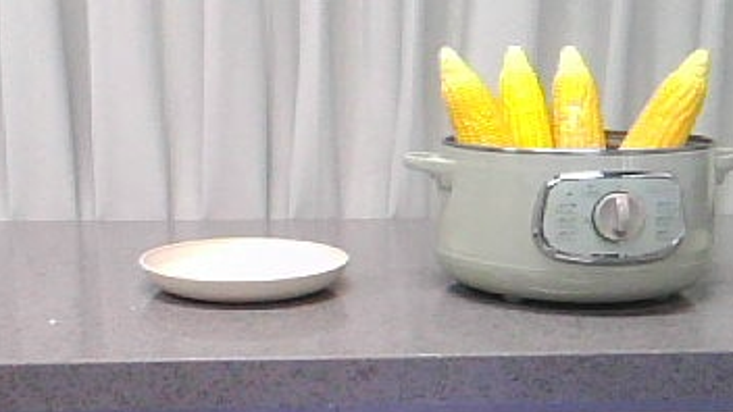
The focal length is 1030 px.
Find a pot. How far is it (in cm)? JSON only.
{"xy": [611, 223], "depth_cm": 81.2}
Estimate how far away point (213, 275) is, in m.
0.969
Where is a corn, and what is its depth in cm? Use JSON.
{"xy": [671, 113], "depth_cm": 91.6}
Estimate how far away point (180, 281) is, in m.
0.879
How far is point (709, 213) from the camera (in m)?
0.865
